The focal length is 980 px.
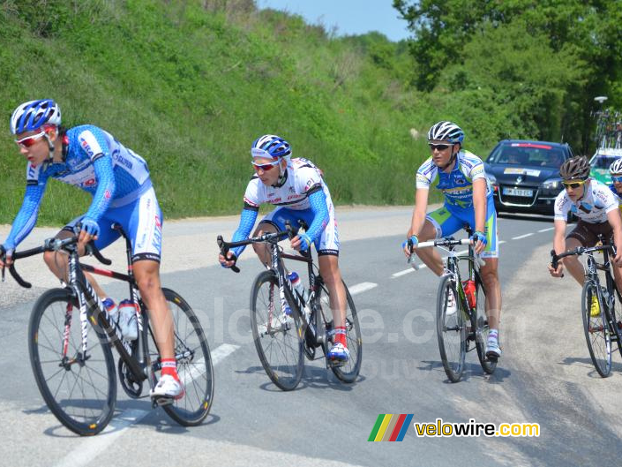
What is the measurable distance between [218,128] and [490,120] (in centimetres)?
2709

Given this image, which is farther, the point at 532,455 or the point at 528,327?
the point at 528,327

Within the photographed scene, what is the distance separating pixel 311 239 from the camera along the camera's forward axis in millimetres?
6602

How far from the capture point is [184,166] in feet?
89.0

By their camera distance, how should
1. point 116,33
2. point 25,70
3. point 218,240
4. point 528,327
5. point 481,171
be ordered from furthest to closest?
point 116,33, point 25,70, point 528,327, point 481,171, point 218,240

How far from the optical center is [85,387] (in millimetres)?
5228

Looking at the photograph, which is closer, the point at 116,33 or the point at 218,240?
the point at 218,240

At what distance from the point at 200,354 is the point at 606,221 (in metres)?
4.84

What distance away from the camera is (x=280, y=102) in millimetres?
37213

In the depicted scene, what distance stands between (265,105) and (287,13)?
11.7 metres

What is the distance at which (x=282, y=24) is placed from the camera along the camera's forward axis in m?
44.7

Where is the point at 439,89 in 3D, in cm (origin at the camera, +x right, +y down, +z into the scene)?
(767, -856, 5813)

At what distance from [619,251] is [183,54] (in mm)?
27244

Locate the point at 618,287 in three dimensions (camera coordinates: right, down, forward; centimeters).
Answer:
(288, 50, 915)

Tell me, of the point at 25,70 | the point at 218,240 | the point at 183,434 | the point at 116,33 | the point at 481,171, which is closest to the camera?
the point at 183,434

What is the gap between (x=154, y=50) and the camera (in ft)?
107

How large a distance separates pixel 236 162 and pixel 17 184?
10255mm

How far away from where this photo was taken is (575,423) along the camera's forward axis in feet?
22.1

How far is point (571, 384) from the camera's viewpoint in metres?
7.99

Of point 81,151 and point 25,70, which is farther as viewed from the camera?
point 25,70

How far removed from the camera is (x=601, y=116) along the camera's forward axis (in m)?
46.1

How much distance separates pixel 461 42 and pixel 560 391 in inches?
2323

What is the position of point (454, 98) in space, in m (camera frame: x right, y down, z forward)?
(8.23, -7.73, 55.92)
